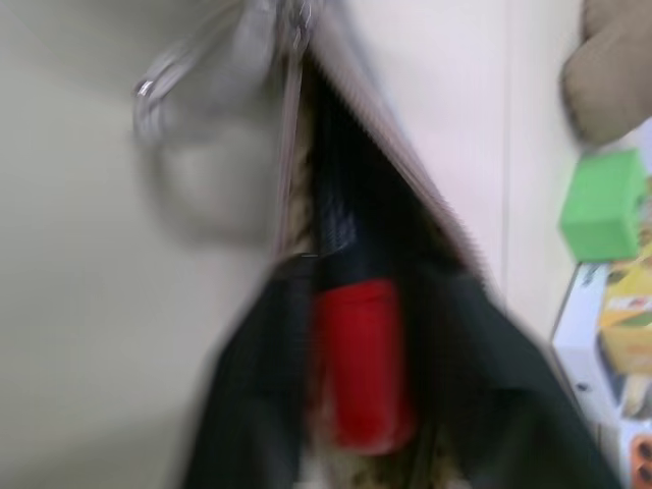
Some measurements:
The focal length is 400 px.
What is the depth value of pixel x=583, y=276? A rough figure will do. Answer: 15 in from the camera.
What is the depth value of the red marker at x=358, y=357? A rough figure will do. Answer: 3 in from the camera.
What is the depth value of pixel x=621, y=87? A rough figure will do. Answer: 14 in from the camera.
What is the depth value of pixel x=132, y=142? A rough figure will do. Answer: 5 in from the camera.
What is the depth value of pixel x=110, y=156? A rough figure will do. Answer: 5 in from the camera.
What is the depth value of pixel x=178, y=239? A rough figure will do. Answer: 5 in from the camera.
